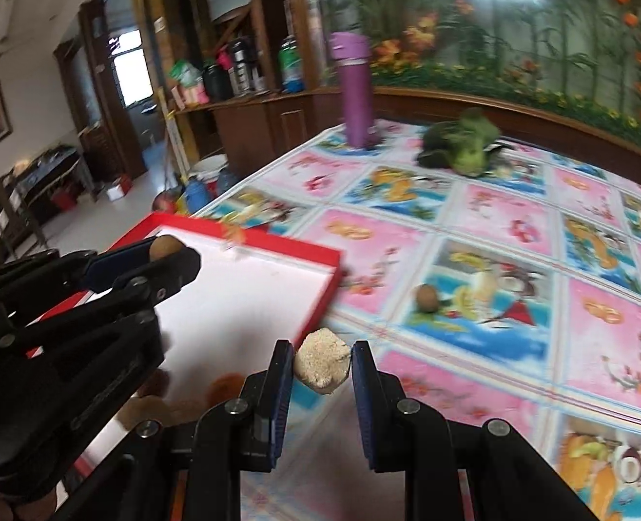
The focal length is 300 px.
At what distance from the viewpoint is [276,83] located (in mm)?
1401

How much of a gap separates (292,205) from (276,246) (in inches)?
4.64

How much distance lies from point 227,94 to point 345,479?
6.046ft

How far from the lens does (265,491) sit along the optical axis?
0.449 ft

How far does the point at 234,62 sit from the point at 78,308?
191.2 cm

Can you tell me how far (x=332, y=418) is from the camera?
0.571 ft

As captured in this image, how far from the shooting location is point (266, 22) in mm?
1195

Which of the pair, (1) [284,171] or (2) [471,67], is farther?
(2) [471,67]

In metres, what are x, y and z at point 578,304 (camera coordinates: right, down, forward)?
(0.244, 0.039, 0.203)

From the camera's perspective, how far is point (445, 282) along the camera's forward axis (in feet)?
0.83

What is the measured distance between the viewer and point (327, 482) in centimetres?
14.0

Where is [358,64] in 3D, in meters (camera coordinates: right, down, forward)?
(0.063, -0.334, 0.431)

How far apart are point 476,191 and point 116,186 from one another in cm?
337.3

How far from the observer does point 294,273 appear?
27.9cm

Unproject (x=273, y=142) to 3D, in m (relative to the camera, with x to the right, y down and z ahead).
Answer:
(-0.247, -0.620, 1.477)

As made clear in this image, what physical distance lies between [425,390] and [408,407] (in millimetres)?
123

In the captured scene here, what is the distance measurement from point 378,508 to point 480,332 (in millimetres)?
149

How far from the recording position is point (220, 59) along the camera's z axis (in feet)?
5.05

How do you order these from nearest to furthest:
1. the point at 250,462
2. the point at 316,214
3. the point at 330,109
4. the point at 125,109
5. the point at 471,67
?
the point at 250,462
the point at 316,214
the point at 471,67
the point at 330,109
the point at 125,109

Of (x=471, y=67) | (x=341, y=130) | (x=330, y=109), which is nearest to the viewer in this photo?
(x=341, y=130)

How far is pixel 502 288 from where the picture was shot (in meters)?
0.24

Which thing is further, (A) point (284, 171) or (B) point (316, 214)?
(A) point (284, 171)
